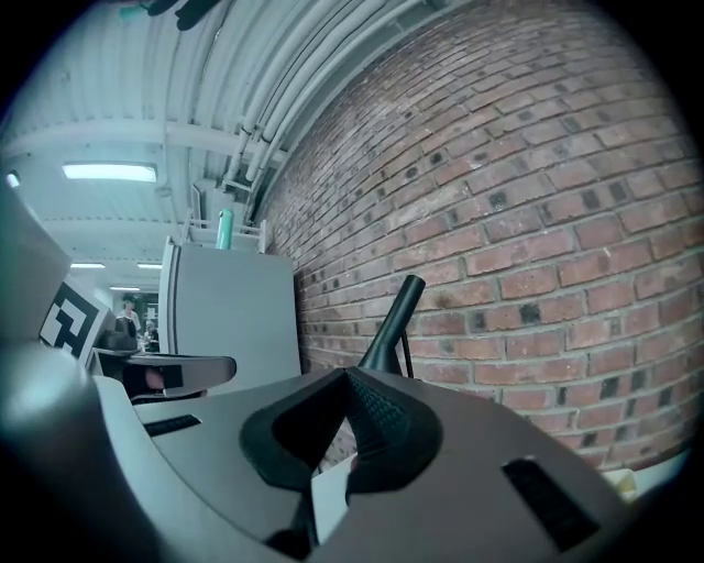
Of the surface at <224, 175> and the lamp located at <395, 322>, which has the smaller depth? The lamp located at <395, 322>.
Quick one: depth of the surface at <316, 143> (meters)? 0.856 meters.
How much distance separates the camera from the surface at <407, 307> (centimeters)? 31.3 centimeters.
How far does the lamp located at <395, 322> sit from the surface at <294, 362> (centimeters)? 56.5 centimeters.
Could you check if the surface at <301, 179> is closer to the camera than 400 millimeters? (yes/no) No.
